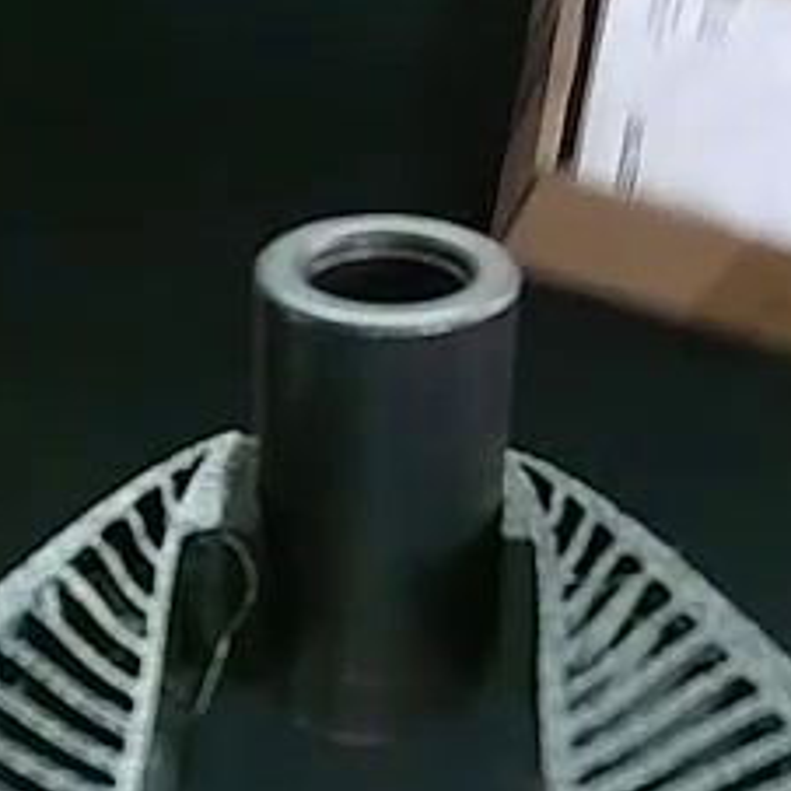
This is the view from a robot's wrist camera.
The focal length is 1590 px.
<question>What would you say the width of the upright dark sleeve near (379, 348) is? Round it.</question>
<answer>2 centimeters</answer>
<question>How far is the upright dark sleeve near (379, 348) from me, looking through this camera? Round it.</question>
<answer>12 centimeters</answer>
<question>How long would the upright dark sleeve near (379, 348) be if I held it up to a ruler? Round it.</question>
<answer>4 centimeters</answer>
